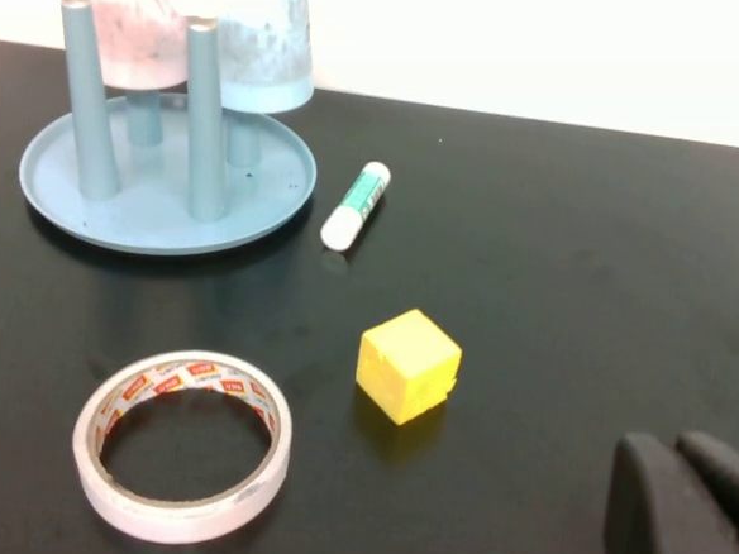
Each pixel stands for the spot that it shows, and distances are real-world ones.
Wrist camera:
[request] How far are the spot at pixel (x=470, y=42) and the spot at pixel (x=296, y=38) from each other? Roughly is fine. Use a full sentence.
[reply] The vector from the spot at pixel (x=470, y=42) to the spot at pixel (x=296, y=38) has a length of 26 centimeters.
[request] Tell which is farther away: the spot at pixel (x=153, y=290) or the spot at pixel (x=470, y=42). Use a full sentence.
[reply] Measured from the camera, the farther of the spot at pixel (x=153, y=290) and the spot at pixel (x=470, y=42) is the spot at pixel (x=470, y=42).
[request] How far off is the spot at pixel (x=315, y=414) from whoever took this picture? Roughly is fine. Use a full sentence.
[reply] The estimated depth of the spot at pixel (x=315, y=414) from the camera is 41 centimeters.
[request] The spot at pixel (x=153, y=290) is how far from the spot at pixel (x=738, y=315)? Roughly is fine. Use a full sentence.
[reply] The spot at pixel (x=153, y=290) lies at a distance from the spot at pixel (x=738, y=315) of about 39 centimeters.
[request] For this image, determine the depth of the spot at pixel (x=163, y=170). Roughly is fine. Use a full sentence.
[reply] The range from the camera to the spot at pixel (x=163, y=170) is 56 centimeters.
[request] Judging from the image, how far is the spot at pixel (x=146, y=70) from the spot at pixel (x=315, y=414)? Roughly is fine. Use a full sentence.
[reply] The distance from the spot at pixel (x=146, y=70) to the spot at pixel (x=315, y=414) is 25 centimeters.
